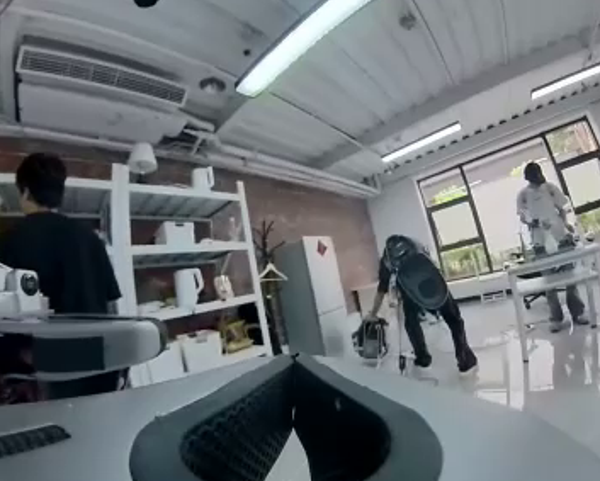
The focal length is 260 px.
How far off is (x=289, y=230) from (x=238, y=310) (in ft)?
5.151

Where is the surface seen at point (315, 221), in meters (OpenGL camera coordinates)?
(0.241, 0.292, -3.990)

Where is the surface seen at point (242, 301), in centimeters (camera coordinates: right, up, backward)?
(-43.7, -46.8, -189.6)

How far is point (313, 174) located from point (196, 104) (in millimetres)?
1795

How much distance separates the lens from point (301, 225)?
372.1 centimetres

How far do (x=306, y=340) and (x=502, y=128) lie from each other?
4810mm

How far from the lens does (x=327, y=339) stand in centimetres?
261.2

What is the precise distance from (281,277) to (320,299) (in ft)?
1.564

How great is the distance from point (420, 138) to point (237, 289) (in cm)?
303.8

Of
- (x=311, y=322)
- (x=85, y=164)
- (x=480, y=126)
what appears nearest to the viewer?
(x=85, y=164)

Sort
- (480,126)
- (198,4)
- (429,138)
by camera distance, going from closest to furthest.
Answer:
(198,4) < (429,138) < (480,126)

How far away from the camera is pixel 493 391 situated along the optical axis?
1.412 metres

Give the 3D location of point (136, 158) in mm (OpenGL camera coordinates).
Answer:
(-1189, 593, -1621)

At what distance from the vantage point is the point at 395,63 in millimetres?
2165

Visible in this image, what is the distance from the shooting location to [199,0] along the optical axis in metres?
1.229

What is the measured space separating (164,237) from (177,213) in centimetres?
40.9

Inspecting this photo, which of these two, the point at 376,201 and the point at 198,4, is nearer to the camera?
the point at 198,4

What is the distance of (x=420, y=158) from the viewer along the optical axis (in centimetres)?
472.3

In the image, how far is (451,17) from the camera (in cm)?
160.4

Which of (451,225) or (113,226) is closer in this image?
(113,226)

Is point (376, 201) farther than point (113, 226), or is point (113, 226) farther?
point (376, 201)

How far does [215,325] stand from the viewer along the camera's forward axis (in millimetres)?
2188

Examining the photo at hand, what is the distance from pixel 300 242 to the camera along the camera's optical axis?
2715 mm
